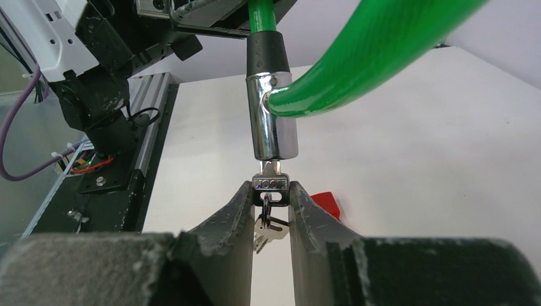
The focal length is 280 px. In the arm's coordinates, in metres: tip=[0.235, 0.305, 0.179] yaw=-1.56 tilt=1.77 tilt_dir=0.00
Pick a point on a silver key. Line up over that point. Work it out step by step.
Silver key: at (271, 233)
Spot straight below the gripper: (271, 186)
Offset right in the picture ≈ 0.000 m
Offset up in the picture ≈ -0.026 m
Picture right, in the arm's axes = (cos(yaw), sin(yaw)) = (cos(-1.56), sin(-1.56)) = (0.011, -1.000)
Picture up, in the arm's axes = (-sin(yaw), cos(yaw)) = (1.000, 0.011)
Move = offset right · picture right + offset up · picture up = 0.000 · (0.011, -1.000) + (-0.026) · (1.000, 0.011) = (-0.026, 0.000) m
Target = tip + move = (0.235, 0.305) + (-0.026, 0.000) = (0.209, 0.305) m
Distance to move = √((-0.026)² + 0.000²) = 0.026 m
Lined up before the move (within 0.02 m)? 0.026 ≥ 0.02, so no
